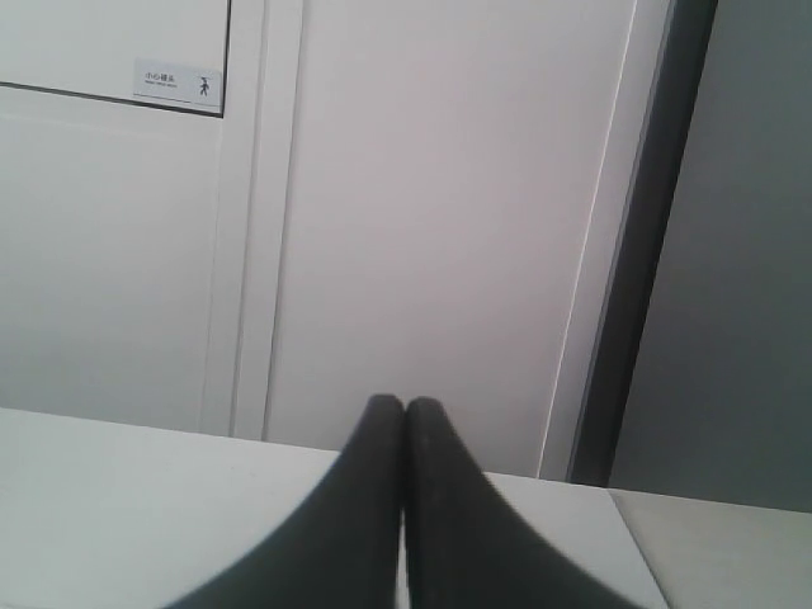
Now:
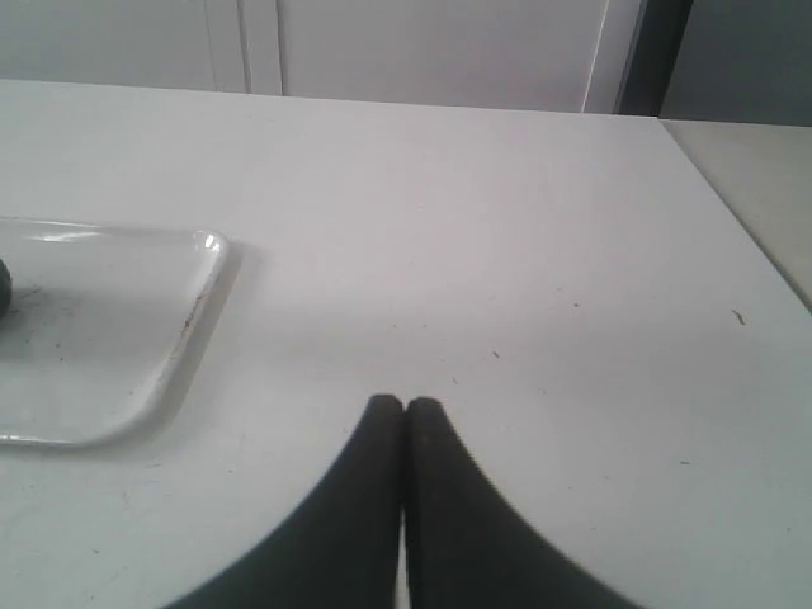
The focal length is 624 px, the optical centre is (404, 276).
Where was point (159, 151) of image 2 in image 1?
[161, 513]
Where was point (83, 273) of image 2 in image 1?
out of view
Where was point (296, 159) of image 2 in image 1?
hidden
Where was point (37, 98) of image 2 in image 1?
[58, 438]
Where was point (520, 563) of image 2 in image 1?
on the gripper
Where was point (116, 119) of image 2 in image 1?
[127, 469]
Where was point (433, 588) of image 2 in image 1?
on the gripper
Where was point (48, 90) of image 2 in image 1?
[70, 429]
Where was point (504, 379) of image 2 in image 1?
out of view
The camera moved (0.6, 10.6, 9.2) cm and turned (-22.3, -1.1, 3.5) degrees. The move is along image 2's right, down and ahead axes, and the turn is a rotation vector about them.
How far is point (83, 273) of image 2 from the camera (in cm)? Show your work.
Same point in image 1: out of view, so can't triangulate
Estimated depth: about 41.4 cm
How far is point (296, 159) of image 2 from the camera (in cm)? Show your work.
Same point in image 1: hidden, so can't triangulate
Estimated depth: about 57.3 cm
